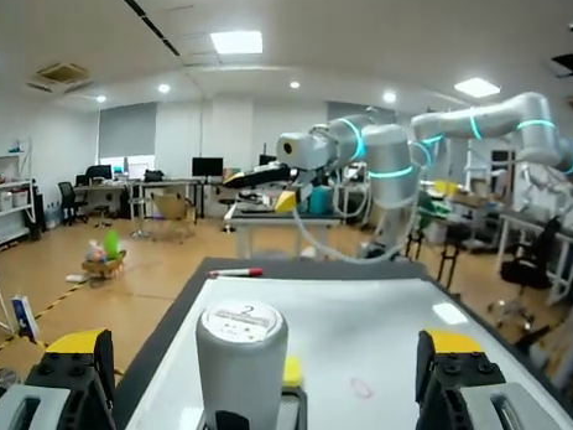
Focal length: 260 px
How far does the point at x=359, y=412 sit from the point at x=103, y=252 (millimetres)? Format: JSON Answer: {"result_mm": 2539}
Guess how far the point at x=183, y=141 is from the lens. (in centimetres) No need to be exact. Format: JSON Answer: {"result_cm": 486}
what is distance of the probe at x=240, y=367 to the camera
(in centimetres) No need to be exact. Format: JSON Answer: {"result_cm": 11}
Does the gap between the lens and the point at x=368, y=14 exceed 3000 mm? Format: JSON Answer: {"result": false}
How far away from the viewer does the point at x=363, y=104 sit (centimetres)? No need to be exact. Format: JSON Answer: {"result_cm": 504}
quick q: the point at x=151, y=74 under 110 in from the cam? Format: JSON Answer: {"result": false}
